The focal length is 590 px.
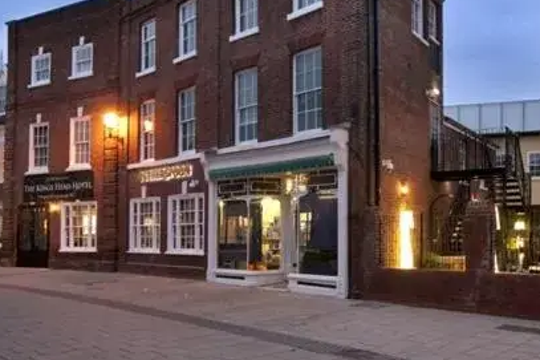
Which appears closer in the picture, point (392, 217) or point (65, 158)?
point (392, 217)

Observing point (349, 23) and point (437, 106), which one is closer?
point (349, 23)

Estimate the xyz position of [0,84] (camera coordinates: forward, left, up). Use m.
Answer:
(29.58, 12.34, 4.42)

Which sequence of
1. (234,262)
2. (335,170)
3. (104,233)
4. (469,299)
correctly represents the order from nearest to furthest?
(469,299)
(335,170)
(234,262)
(104,233)

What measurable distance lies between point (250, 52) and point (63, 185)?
10.5 m

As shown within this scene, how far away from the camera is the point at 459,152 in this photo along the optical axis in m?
20.1

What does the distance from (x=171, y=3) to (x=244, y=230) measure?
27.7 ft

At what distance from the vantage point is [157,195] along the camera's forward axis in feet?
67.1

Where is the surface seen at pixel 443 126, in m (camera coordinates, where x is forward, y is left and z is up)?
(18.86, -5.72, 1.75)

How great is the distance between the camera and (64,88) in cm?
2446

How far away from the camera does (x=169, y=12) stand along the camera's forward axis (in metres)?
20.6

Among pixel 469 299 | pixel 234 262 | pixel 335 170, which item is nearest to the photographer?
pixel 469 299

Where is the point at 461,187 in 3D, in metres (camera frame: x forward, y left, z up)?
(18.51, -6.21, -0.25)

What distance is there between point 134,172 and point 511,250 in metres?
13.0

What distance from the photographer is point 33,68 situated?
84.6ft

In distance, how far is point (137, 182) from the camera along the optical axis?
69.7ft

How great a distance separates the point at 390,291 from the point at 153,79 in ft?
40.0

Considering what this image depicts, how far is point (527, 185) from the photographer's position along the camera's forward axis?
19658 millimetres

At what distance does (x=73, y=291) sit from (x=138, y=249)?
532 centimetres

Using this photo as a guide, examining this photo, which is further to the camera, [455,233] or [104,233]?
[104,233]

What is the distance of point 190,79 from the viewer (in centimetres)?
1932

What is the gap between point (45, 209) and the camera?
24.8 metres

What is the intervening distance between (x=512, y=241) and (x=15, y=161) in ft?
66.2
